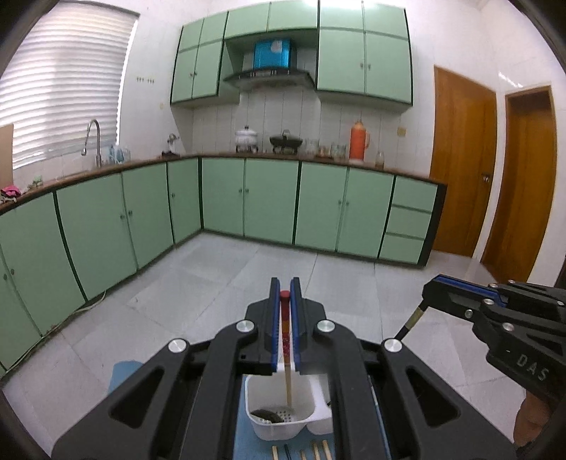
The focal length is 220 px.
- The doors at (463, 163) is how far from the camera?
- 162.3cm
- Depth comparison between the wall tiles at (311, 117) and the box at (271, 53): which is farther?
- The wall tiles
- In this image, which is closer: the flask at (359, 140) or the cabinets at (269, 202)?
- The flask
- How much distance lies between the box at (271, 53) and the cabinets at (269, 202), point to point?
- 143.3cm
